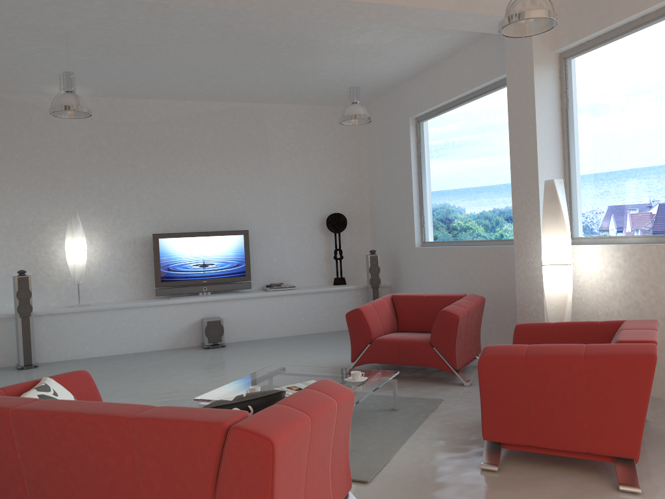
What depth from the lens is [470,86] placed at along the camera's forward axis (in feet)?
21.7

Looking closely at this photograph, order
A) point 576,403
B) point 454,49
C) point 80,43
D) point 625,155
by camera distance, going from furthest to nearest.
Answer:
1. point 454,49
2. point 80,43
3. point 625,155
4. point 576,403

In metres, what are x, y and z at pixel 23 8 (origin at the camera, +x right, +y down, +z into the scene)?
(-2.69, -2.09, 5.01)

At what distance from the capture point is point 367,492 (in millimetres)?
3074

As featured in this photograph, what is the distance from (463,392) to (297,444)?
3088 millimetres

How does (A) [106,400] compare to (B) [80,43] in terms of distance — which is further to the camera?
(B) [80,43]

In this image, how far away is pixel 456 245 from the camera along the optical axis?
726 cm

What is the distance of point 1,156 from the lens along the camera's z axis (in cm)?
761

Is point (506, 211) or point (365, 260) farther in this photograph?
point (365, 260)

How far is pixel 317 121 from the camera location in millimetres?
9134

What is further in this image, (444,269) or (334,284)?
(334,284)

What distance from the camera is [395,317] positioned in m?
6.11

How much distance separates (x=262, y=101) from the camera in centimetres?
871

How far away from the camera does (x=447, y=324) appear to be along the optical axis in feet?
16.9

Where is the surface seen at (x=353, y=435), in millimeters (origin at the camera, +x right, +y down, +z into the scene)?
(145, 1277, 3952)

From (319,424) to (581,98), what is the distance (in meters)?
4.25

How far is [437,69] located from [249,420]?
617cm

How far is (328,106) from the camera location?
9.20 metres

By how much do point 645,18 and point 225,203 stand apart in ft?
19.3

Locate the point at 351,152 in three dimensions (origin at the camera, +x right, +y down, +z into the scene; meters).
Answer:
(0.30, -1.57, 9.33)

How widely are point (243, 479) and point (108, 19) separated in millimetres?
4764

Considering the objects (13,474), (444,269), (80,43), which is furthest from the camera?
(444,269)

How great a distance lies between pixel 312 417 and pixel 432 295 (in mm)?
3884
